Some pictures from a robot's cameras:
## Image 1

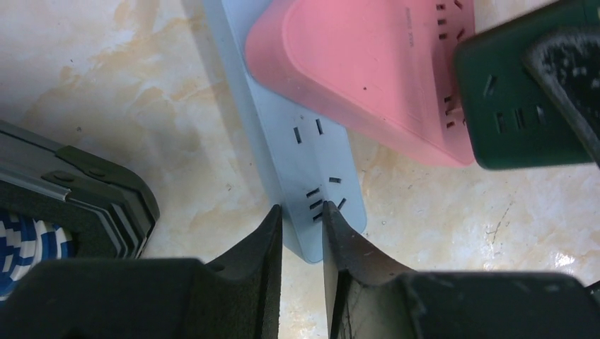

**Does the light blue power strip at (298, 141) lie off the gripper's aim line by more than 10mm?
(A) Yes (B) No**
A

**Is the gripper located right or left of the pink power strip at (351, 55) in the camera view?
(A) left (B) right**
A

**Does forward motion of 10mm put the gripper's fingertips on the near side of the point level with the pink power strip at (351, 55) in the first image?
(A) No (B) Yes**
B

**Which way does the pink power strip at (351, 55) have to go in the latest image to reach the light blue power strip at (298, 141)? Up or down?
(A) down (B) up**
A

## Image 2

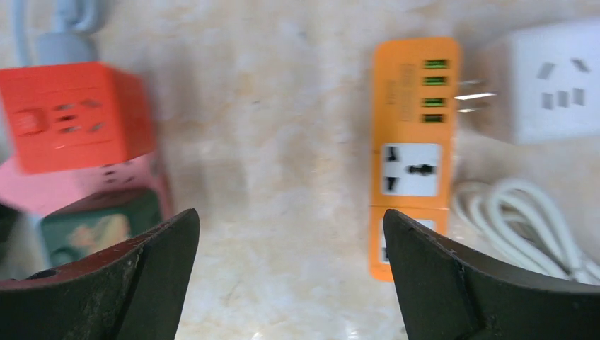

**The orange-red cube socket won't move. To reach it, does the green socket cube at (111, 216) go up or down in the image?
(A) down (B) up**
B

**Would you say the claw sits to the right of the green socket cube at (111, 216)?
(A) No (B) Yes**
B

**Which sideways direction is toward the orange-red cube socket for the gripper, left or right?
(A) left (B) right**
A

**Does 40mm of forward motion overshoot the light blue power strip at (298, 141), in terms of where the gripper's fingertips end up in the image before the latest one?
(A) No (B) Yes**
B

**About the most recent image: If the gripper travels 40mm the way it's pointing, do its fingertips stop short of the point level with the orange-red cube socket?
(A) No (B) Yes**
B

